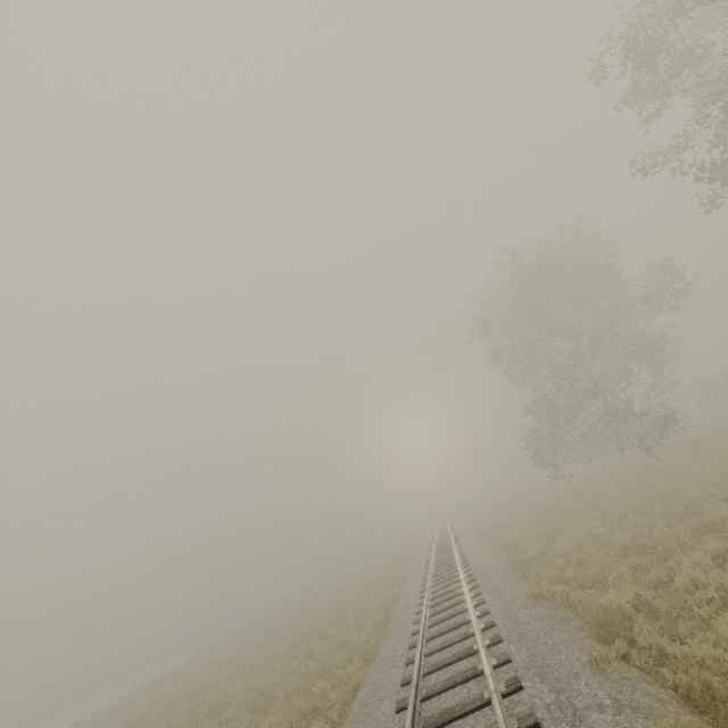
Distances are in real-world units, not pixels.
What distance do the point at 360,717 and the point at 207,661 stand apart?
83.0 ft

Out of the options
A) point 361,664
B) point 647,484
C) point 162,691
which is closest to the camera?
point 361,664

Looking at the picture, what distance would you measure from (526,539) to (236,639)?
26.4 meters

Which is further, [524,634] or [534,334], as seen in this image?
[534,334]

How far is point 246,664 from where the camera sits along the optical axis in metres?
20.0

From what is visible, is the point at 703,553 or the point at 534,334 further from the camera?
the point at 534,334

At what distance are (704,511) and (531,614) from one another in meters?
6.72

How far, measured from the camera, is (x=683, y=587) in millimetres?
7547

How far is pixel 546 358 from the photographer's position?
934 inches

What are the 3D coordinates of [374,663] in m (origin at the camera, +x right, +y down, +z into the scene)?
(0.32, 8.95, 10.88)

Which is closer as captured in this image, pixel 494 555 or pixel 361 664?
pixel 361 664

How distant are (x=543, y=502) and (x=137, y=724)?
27172 millimetres

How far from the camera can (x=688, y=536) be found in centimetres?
957

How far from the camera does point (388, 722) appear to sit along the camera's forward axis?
6.96m

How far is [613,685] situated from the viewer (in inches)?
217

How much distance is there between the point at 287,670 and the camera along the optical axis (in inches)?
584

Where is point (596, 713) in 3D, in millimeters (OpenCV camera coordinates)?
(3240, 4872, 5070)

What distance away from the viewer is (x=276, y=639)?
22391mm

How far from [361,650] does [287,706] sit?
8.82ft

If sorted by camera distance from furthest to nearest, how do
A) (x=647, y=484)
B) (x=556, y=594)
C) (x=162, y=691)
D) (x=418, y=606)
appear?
(x=162, y=691) > (x=647, y=484) > (x=418, y=606) > (x=556, y=594)

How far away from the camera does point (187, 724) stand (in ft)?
44.9
